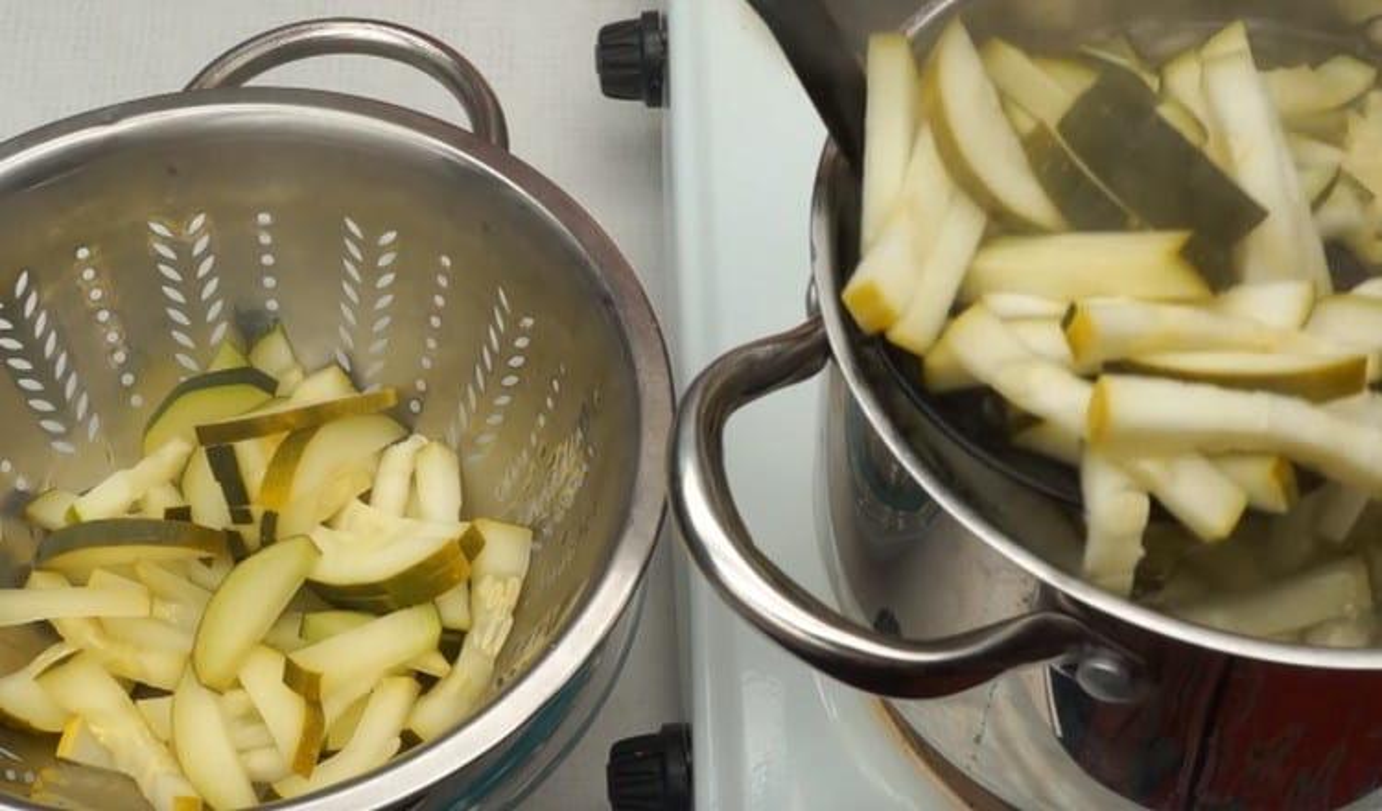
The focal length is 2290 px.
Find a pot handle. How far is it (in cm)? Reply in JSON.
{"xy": [804, 609], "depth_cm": 52.2}
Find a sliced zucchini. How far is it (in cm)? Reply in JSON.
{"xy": [1263, 168], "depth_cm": 58.0}
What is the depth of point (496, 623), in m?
0.717
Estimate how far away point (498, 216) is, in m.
0.708
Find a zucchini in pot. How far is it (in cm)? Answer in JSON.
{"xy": [889, 128], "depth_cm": 57.1}
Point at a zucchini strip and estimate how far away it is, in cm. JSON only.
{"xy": [363, 651], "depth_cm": 69.7}
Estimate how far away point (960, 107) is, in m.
0.580
